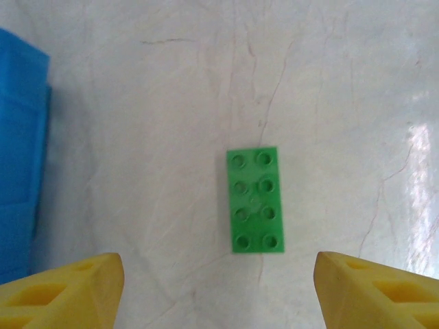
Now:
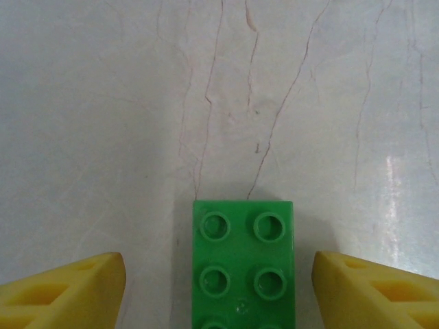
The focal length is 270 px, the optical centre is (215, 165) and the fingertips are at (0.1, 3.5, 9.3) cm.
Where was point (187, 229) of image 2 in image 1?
[223, 169]
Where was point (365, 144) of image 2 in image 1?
[321, 115]
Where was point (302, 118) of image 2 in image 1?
[284, 104]
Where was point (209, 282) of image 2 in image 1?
[237, 188]
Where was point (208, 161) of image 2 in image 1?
[232, 133]
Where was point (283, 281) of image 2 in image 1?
[273, 183]
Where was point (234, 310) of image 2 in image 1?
[250, 201]
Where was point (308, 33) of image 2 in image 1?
[285, 55]
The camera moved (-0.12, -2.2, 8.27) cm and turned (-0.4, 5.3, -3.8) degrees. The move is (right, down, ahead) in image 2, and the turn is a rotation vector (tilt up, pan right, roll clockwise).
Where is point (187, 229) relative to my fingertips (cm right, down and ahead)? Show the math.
Match in image 1: (223, 169)
Lens distortion: small
With the camera's turn undone = (223, 169) rotated by (0.4, -5.3, 3.8) degrees = (198, 167)
Disparity in y = 167 - 229 = -62 px
Pixels from centre = 167 - 165 = 2 px
Depth = (focal length * move down - pixels from centre * move ahead) / disparity = (270 * (-2.2) - 2 * 8.27) / (-62) = (-594 - 16.54) / (-62) = -610.54 / (-62) = 9.8 cm
Right of the camera = (x - centre x) * depth / focal length = (187 - 215) * 9.8 / 270 = -1.0 cm
Down from the camera = (y - centre y) * depth / focal length = (229 - 165) * 9.8 / 270 = 2.3 cm
Offset = (right, down, depth) - fingertips = (-1.0, 2.3, 9.8) - (0.1, 3.5, 9.3) = (-1.1, -1.2, 0.5) cm
Would the fingertips close on that exact spot? maybe
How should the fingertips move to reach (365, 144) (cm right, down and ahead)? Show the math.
Match in image 1: (321, 115)
Lens distortion: small
With the camera's turn undone = (321, 115) rotated by (0.4, -5.3, 3.8) degrees = (296, 121)
Disparity in x = 296 - 365 = -69 px
Pixels from centre = 296 - 215 = 81 px
Depth = (focal length * move right - pixels from centre * move ahead) / disparity = (270 * (-0.12) - 81 * 8.27) / (-69) = (-32.4 - 669.87) / (-69) = -702.27 / (-69) = 10.2 cm
Right of the camera = (x - centre x) * depth / focal length = (365 - 215) * 10.2 / 270 = 5.7 cm
Down from the camera = (y - centre y) * depth / focal length = (144 - 165) * 10.2 / 270 = -0.8 cm
Offset = (right, down, depth) - fingertips = (5.7, -0.8, 10.2) - (0.1, 3.5, 9.3) = (5.6, -4.3, 0.9) cm
Would the fingertips close on that exact spot? no
